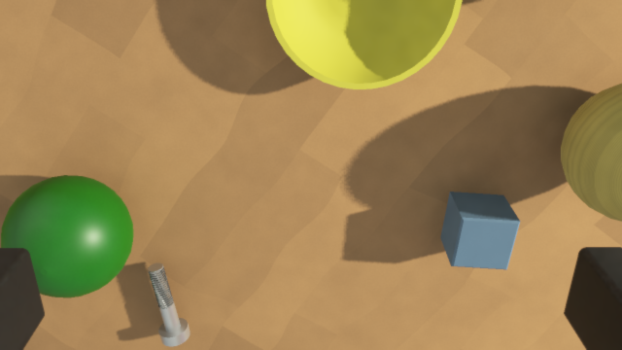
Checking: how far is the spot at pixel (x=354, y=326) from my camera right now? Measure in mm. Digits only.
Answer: 380
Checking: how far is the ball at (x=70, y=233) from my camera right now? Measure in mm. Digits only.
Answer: 280
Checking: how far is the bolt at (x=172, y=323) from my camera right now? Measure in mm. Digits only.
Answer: 362
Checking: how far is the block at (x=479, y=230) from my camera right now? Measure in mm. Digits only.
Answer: 309
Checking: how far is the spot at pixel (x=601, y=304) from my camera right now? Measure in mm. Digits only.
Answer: 101
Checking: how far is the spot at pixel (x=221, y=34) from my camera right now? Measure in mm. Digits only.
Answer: 295
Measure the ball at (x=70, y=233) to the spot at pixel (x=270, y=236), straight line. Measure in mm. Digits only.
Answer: 117
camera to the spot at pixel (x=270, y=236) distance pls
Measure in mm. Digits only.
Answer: 349
